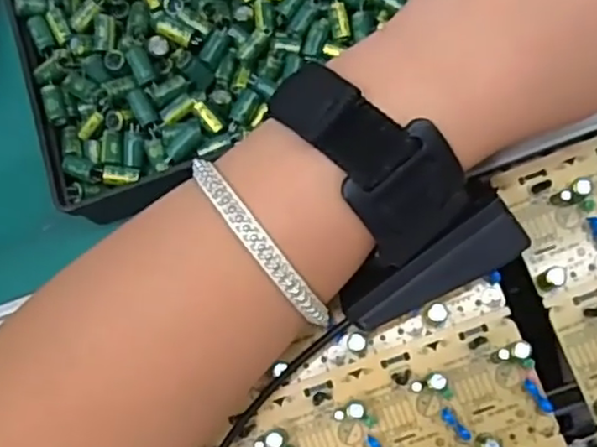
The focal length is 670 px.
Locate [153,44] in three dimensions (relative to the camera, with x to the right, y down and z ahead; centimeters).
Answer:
(-5.8, -7.0, 27.1)

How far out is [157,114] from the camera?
272mm

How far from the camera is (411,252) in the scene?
238 mm

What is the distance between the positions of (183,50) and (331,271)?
116mm

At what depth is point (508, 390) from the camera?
0.274 metres

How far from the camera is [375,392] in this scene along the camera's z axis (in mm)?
278

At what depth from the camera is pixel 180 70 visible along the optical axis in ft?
0.899

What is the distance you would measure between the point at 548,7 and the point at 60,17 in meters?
0.187

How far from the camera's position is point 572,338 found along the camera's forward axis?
276mm

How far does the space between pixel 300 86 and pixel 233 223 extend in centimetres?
5.2

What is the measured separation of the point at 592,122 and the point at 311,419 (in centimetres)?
17.3

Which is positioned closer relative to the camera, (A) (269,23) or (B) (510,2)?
(B) (510,2)

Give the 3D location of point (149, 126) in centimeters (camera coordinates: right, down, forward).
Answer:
(-6.0, -3.8, 27.0)

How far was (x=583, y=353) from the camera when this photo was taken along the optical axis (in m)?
0.274

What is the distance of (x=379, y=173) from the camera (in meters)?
0.204

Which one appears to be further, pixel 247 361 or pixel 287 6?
pixel 287 6

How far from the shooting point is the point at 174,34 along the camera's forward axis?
0.268 m

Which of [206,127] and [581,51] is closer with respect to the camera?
[581,51]

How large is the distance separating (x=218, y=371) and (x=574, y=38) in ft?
0.495

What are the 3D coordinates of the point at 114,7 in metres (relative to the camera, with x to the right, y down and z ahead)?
(-0.075, -0.087, 0.279)

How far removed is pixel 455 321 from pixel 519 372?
0.109 feet
